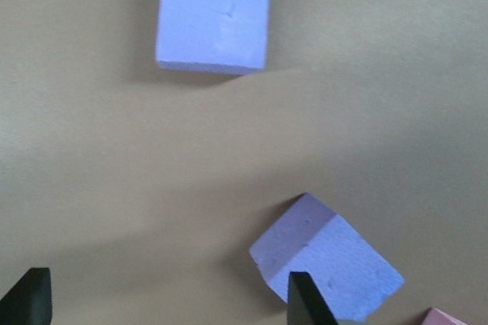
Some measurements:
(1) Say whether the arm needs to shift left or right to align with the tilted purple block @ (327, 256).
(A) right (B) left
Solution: A
